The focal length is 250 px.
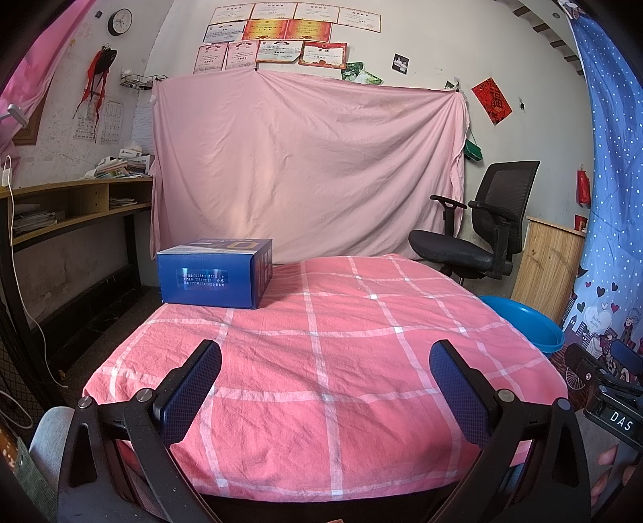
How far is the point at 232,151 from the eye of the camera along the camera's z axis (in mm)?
1143

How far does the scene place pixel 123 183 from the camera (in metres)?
0.773

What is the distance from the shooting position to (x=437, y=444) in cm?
14.3

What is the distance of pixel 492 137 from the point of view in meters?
1.233

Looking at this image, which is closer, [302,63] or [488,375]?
[488,375]

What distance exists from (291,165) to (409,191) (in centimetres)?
67.4

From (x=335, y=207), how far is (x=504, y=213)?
0.857 m

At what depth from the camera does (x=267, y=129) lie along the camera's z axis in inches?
44.77

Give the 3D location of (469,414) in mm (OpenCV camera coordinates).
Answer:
(50, 49, 62)

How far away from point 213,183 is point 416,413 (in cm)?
133.9

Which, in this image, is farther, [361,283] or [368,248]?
[368,248]

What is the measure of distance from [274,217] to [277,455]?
1241 mm

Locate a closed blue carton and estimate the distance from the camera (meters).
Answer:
(214, 272), 0.287 meters

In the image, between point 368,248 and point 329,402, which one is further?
point 368,248

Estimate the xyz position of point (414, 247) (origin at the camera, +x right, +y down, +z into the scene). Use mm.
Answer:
(413, -105, 1048)

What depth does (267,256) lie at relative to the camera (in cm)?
40.2

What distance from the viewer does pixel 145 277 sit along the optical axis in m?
1.345

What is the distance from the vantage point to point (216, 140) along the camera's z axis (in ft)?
3.621
